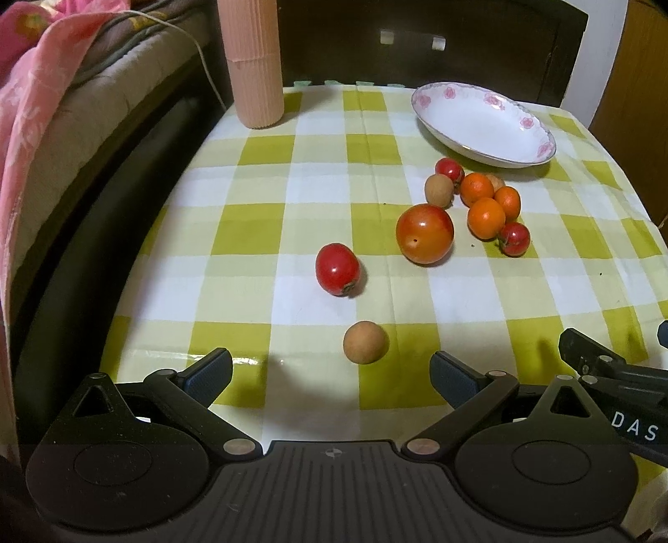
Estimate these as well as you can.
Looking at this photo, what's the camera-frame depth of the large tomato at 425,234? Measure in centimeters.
20.8 centimeters
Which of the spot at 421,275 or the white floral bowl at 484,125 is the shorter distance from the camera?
the spot at 421,275
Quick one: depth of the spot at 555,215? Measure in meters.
0.264 meters
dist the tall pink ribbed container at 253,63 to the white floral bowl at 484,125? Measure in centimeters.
29.1 centimeters
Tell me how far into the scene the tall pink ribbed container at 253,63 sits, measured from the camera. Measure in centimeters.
25.6 centimeters
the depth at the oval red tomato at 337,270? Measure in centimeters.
20.0 centimeters
